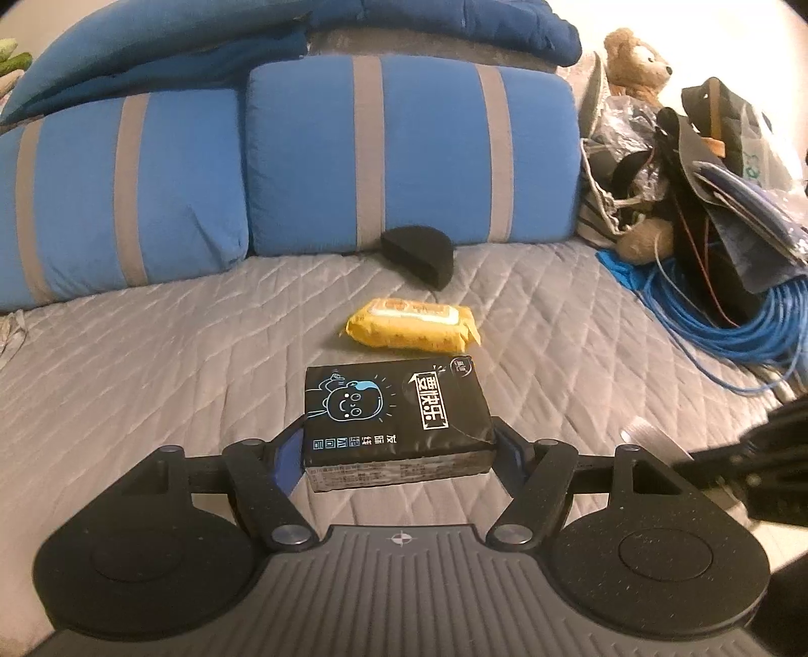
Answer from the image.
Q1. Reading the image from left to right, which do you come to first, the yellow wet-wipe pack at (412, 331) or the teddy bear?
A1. The yellow wet-wipe pack

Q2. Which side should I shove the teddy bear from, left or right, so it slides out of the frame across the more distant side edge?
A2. Right

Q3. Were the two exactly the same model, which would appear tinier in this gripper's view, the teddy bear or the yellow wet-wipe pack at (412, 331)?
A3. The teddy bear

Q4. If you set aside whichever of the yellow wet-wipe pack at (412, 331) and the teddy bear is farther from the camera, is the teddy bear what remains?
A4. No

